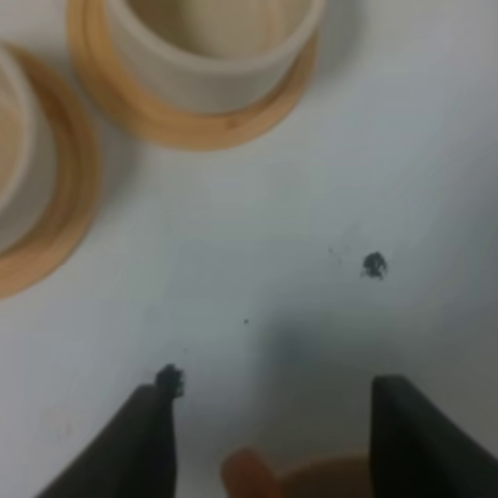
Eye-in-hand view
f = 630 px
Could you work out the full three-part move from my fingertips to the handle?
To get to the handle: 0.0 inches to the left, 2.3 inches down and 1.8 inches forward.
